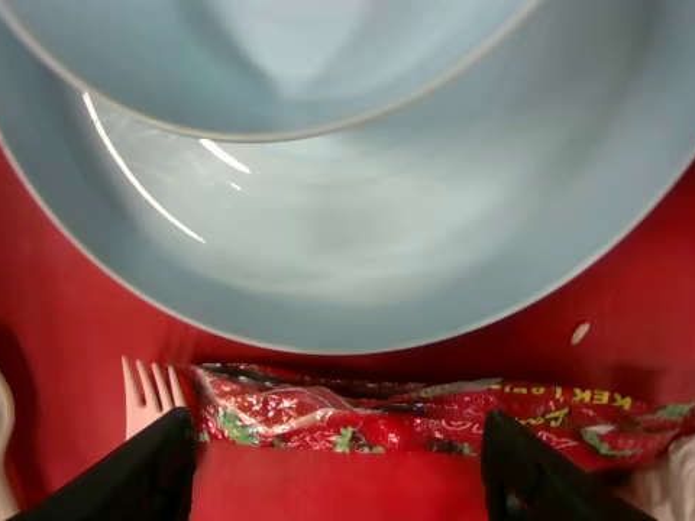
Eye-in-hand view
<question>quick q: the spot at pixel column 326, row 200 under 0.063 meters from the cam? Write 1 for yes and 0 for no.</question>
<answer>0</answer>
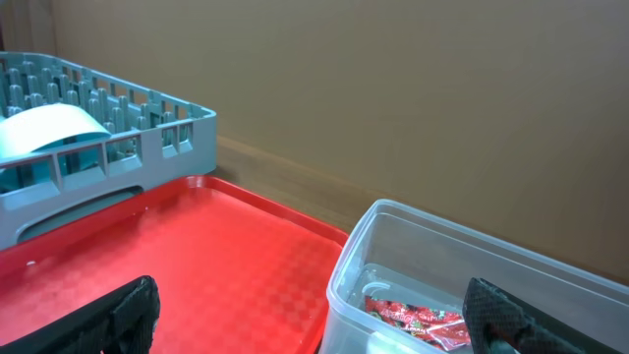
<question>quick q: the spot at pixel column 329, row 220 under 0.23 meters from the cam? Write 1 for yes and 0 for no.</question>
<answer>0</answer>
